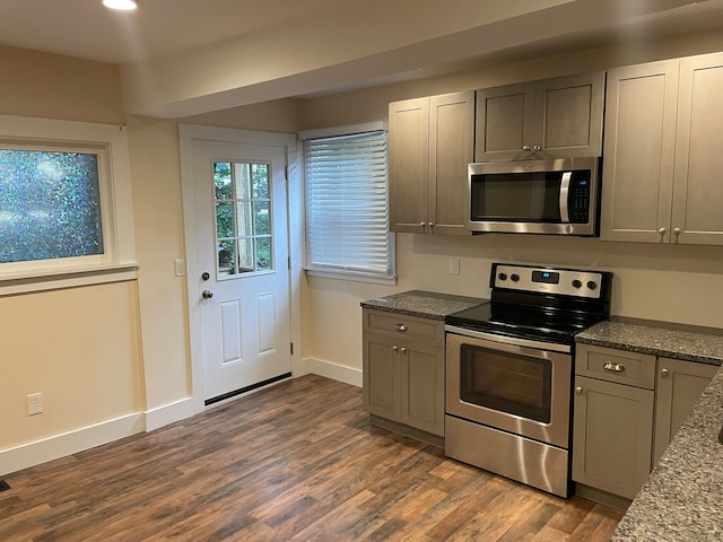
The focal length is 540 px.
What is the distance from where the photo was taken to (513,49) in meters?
3.01

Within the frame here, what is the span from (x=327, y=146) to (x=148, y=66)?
1.56m

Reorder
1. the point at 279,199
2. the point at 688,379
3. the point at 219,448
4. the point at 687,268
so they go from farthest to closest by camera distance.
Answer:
the point at 279,199, the point at 219,448, the point at 687,268, the point at 688,379

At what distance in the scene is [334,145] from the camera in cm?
436

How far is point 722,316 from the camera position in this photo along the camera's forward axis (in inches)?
109

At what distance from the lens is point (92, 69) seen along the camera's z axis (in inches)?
130

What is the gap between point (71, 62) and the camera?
3215mm

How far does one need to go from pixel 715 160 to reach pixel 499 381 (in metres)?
1.50

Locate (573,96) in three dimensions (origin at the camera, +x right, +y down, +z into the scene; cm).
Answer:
(111, -91, 282)

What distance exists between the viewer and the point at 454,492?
2.90 m

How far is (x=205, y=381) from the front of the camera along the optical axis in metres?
4.08

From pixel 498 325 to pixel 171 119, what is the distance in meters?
2.56

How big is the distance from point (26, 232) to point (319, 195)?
7.11 ft

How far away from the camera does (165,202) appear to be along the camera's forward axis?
3715 millimetres

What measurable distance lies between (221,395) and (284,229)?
1.44 m

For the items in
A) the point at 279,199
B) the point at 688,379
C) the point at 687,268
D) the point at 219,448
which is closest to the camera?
the point at 688,379

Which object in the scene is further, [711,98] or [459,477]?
[459,477]

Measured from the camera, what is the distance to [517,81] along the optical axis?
3.30 metres

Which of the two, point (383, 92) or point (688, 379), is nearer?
point (688, 379)

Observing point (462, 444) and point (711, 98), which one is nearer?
point (711, 98)

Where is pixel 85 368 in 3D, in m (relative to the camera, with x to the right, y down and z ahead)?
(-1.76, 0.62, 3.43)

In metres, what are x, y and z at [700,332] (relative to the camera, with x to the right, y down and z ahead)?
(1.70, 0.31, 2.70)

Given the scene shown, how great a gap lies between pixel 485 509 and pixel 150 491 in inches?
70.9
